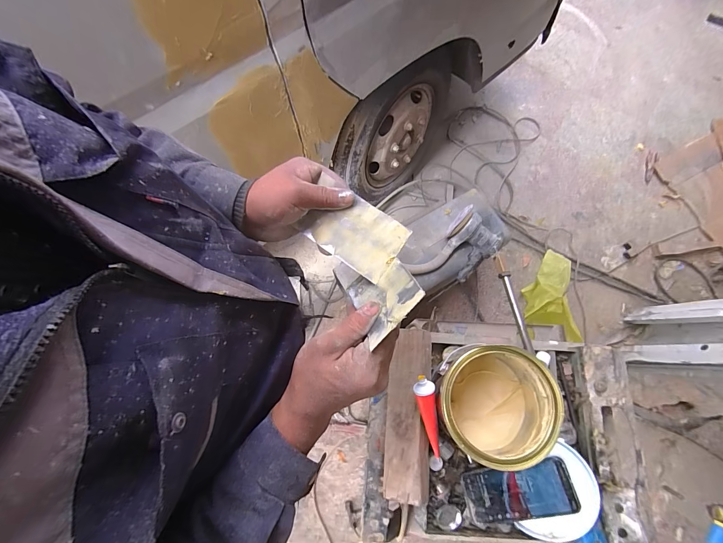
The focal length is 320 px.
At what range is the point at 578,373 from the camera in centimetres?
59.1

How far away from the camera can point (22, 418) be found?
147 mm

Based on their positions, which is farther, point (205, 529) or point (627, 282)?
point (627, 282)

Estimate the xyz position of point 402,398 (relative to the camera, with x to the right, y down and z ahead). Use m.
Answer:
(0.069, 0.212, 0.539)

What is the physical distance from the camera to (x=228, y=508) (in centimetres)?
30.7

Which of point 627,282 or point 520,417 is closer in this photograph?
point 520,417

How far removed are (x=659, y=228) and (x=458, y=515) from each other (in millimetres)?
1836

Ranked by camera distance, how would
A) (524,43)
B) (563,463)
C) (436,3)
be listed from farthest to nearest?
(524,43), (436,3), (563,463)

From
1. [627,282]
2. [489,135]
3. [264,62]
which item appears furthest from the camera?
[489,135]

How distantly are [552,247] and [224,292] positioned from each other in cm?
166.9

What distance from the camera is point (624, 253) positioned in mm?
1585

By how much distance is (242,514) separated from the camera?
0.304 metres

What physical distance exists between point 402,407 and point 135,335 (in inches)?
16.90

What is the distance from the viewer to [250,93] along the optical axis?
2.286 ft

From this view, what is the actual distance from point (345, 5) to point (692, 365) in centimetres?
158.1

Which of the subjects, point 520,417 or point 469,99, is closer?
point 520,417

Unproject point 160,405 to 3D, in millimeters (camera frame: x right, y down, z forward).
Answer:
(-124, 82, 199)

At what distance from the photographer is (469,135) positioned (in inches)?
69.72

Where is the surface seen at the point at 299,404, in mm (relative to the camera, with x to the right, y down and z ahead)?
(-61, 130, 316)

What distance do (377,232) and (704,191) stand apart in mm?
2250

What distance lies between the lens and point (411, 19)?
853 mm

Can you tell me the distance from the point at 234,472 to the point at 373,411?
0.294m

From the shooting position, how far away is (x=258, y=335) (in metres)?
0.333
